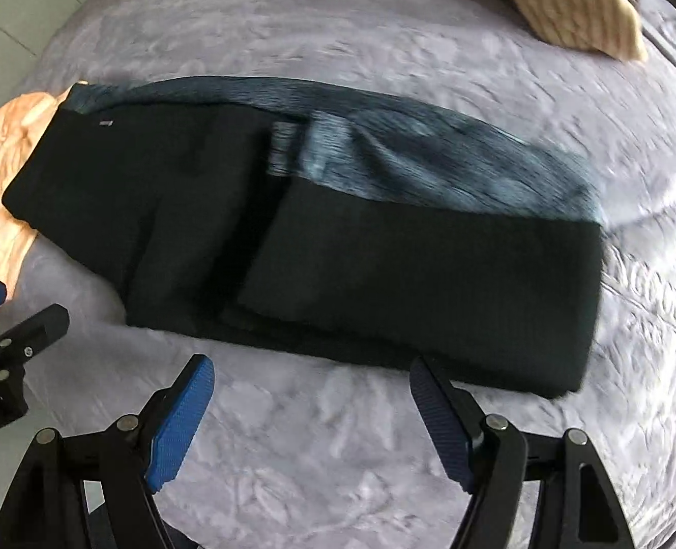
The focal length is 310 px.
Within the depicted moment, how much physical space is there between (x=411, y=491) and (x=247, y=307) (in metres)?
0.15

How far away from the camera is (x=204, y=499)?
178mm

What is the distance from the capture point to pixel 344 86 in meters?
0.22

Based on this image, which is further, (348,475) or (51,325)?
(348,475)

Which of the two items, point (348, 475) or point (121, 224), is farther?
point (121, 224)

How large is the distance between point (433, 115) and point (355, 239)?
106 millimetres

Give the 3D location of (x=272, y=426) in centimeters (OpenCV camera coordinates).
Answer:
(-4.0, 9.7, 18.0)

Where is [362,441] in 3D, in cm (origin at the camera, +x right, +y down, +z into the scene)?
(1.6, 10.0, 17.0)

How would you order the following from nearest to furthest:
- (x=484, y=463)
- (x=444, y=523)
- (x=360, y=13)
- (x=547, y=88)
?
(x=484, y=463), (x=444, y=523), (x=547, y=88), (x=360, y=13)

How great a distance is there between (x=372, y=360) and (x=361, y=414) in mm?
34

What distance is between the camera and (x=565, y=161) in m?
0.18

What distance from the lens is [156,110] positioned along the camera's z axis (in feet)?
0.72

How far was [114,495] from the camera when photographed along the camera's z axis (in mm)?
41

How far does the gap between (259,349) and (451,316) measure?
0.12m

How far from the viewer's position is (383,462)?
0.541 feet

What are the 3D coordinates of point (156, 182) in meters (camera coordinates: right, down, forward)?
(-0.139, -0.072, 0.207)

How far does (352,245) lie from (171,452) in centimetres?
14.5

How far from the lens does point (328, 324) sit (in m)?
0.17

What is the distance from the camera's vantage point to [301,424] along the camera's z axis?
177 mm

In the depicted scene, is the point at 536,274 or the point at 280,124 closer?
the point at 536,274

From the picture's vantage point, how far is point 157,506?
17.8cm

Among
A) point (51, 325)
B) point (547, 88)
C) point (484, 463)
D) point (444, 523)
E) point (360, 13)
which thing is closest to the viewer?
point (484, 463)

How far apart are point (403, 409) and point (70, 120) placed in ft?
1.46
